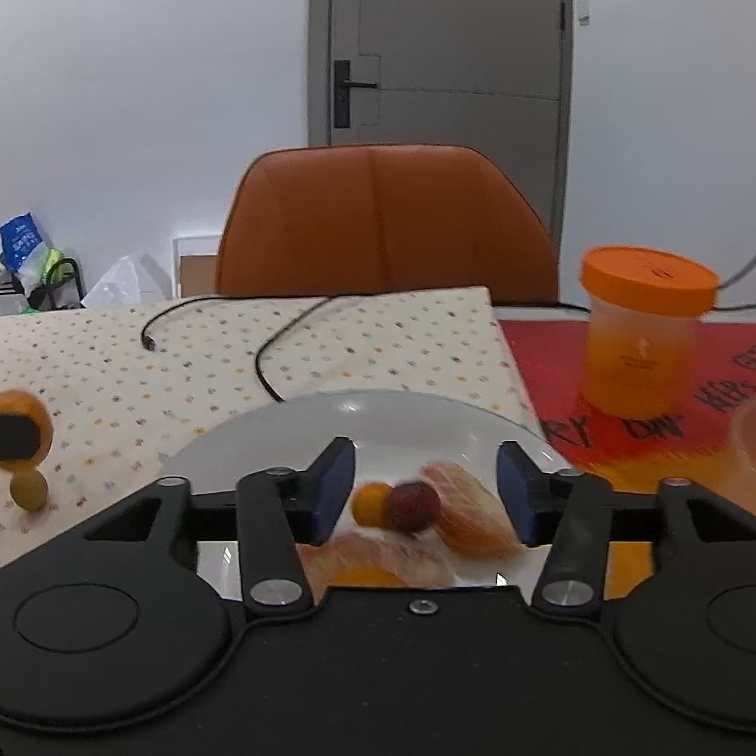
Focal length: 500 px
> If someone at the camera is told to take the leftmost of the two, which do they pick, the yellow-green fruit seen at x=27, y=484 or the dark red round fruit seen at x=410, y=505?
the yellow-green fruit
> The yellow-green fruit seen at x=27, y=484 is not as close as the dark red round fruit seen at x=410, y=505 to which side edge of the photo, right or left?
right
